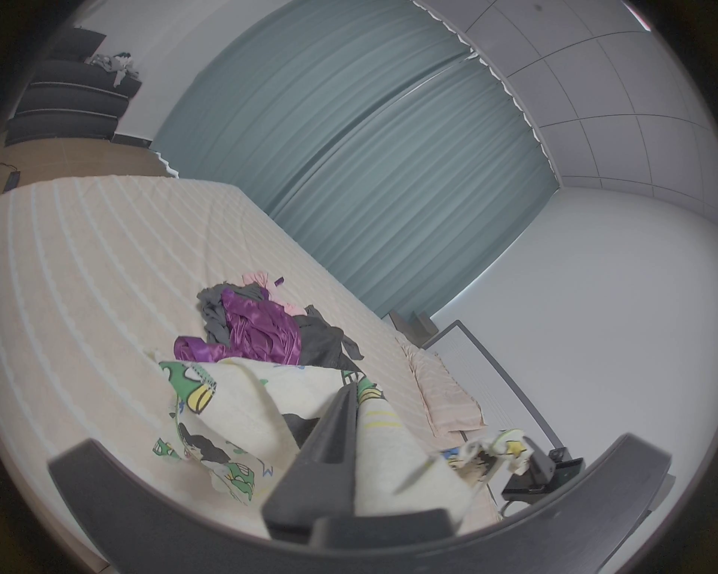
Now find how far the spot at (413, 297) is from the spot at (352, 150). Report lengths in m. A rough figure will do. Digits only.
1.37
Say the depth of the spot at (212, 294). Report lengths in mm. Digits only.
344
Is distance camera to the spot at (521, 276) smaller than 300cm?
yep
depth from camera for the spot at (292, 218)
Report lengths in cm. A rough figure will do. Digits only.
144
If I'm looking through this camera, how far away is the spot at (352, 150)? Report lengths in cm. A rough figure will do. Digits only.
128
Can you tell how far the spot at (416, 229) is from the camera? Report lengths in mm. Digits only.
1552
